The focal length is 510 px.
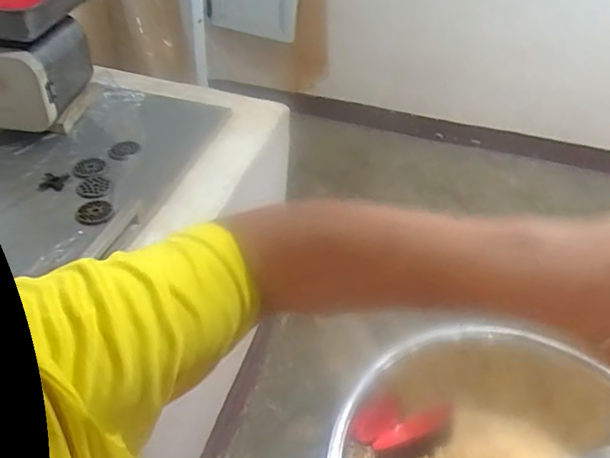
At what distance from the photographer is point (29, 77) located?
1.034 meters

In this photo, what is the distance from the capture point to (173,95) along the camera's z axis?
4.514 ft

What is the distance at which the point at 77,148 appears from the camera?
113.6 centimetres

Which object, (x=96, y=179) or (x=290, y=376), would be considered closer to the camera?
(x=96, y=179)

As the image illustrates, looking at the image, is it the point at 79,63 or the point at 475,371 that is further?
the point at 79,63

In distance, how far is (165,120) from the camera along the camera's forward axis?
1321mm

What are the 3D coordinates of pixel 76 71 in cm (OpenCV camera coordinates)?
(-55.7, -38.4, 123.2)

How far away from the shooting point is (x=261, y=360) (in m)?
1.674

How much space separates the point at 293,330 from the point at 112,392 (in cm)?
152.5

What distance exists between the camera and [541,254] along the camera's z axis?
26.5 centimetres

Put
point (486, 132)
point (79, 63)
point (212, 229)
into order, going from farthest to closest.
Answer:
point (486, 132) → point (79, 63) → point (212, 229)

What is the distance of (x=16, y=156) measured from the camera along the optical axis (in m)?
1.102

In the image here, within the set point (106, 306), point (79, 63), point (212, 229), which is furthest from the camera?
point (79, 63)

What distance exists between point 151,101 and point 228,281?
43.80 inches

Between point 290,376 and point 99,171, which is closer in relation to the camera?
point 99,171

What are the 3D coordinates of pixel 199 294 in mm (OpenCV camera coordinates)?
(-63, 39, 304)

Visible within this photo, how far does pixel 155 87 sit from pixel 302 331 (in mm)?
916

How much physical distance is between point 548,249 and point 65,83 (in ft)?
4.100

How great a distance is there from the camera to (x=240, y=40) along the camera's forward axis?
2.597 metres

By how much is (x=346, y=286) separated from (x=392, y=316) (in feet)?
4.553

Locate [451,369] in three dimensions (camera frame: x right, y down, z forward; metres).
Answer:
(0.261, 0.249, 0.902)

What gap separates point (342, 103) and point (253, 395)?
1.743 metres

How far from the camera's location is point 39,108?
3.511 ft
